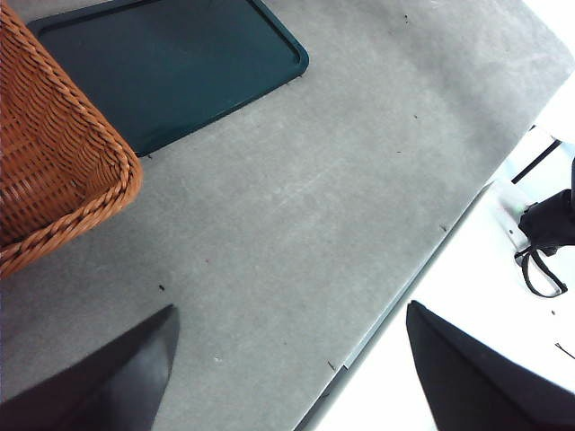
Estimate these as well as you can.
### For someone being photographed and looking back at this camera, is the tray at <164, 66> on their right or left? Answer in JSON.
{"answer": "right"}

### Viewed in portrait after a clockwise quarter-turn, does the wicker basket at <70, 172> lie toward the top or bottom? Answer in JSON.
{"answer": "top"}

### When adding a border on one side to centre the tray at <164, 66>, which side gets the border, left or right? Answer in JSON.
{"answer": "left"}

